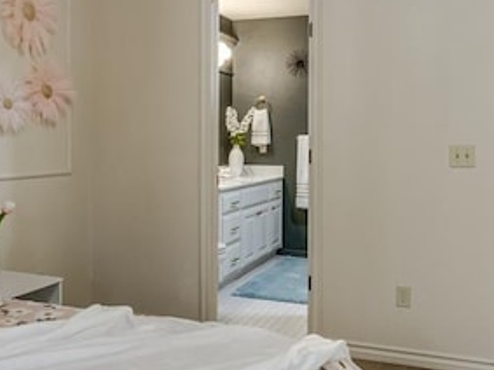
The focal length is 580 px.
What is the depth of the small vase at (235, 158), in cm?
594.5
